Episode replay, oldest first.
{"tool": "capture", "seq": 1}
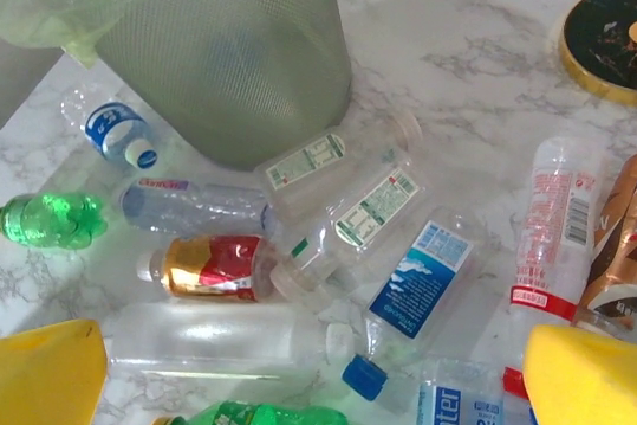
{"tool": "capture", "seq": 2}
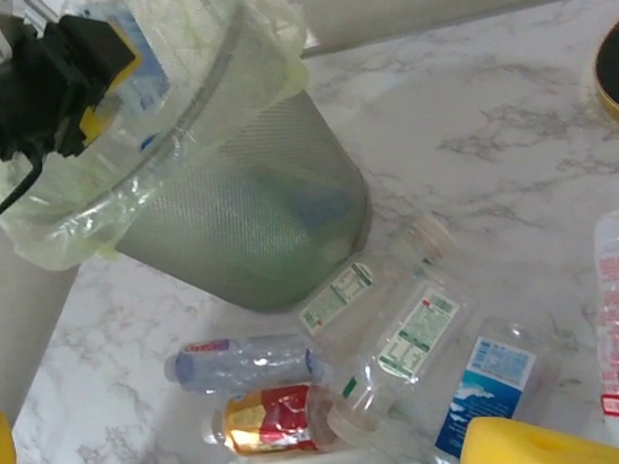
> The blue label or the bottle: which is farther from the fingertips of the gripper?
bottle
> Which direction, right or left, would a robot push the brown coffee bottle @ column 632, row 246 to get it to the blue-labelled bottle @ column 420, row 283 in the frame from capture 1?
left
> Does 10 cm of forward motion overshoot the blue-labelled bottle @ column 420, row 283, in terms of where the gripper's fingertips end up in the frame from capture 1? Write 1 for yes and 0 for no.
0
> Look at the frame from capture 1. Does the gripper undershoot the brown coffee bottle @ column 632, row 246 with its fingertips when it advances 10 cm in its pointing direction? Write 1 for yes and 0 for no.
1
